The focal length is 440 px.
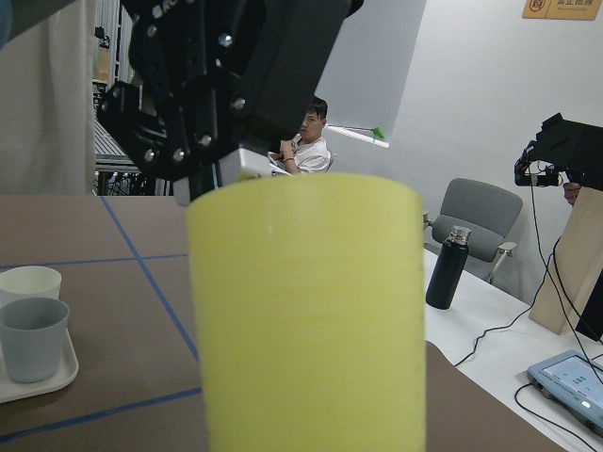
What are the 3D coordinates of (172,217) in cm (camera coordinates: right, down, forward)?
(-34.3, -1.7, 115.1)

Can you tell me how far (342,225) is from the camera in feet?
0.429

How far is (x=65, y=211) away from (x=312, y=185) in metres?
1.088

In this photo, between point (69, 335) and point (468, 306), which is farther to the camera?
point (468, 306)

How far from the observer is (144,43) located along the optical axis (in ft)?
0.734

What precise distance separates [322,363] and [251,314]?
2.5cm

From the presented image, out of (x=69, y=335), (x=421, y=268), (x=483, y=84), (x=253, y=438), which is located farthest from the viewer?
(x=483, y=84)

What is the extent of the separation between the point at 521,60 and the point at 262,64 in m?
2.851

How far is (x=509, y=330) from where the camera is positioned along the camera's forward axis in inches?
45.46

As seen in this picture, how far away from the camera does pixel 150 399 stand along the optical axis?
0.547 meters

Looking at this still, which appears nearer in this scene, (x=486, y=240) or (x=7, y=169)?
(x=7, y=169)

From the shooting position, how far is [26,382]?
1.730 feet

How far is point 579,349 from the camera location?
1118 mm

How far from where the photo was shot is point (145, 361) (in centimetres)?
61.2

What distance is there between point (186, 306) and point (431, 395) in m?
0.430

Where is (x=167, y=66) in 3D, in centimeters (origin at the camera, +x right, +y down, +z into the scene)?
(-6.5, -7.6, 21.0)

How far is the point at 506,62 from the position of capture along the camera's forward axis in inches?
103.35

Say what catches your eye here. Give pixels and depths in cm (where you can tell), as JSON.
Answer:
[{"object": "cup", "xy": [311, 311], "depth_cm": 12.6}, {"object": "person", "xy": [311, 140]}]
